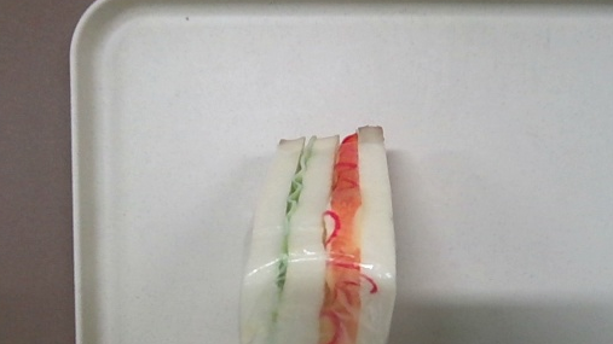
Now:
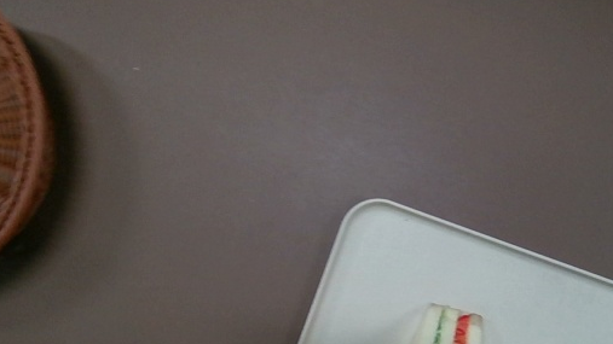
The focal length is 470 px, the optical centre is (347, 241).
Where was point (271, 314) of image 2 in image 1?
[25, 262]
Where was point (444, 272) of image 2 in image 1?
[283, 83]
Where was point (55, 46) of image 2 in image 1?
out of view
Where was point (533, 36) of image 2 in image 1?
out of view
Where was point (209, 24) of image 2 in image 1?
out of view
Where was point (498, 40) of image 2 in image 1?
out of view
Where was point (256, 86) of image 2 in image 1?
out of view
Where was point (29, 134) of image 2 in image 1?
out of view
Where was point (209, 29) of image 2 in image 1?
out of view
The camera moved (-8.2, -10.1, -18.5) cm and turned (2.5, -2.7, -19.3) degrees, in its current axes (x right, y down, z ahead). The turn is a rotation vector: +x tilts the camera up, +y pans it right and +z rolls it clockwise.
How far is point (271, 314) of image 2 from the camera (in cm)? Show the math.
In image 1: (25, 262)
Lens distortion: small
With the camera's turn undone = (25, 262) rotated by (-2.5, 2.7, 19.3) degrees = (64, 181)
Parallax in x = 64 - 271 = -207 px
Pixels from centre = 64 - 347 = -283 px
Depth = (focal length * move right - pixels from centre * move ahead) / parallax = (470 * (-8.2) - (-283) * (-18.5)) / (-207) = (-3854 - 5235.5) / (-207) = -9089.5 / (-207) = 43.9 cm
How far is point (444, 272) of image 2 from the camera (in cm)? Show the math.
In image 1: (283, 83)
Lens distortion: small
With the camera's turn undone = (283, 83) rotated by (-2.5, 2.7, 19.3) degrees = (357, 97)
Parallax in y = 97 - 272 = -175 px
Pixels from centre = 97 - 241 = -144 px
Depth = (focal length * move down - pixels from centre * move ahead) / parallax = (470 * (-10.1) - (-144) * (-18.5)) / (-175) = (-4747 - 2664) / (-175) = -7411 / (-175) = 42.3 cm
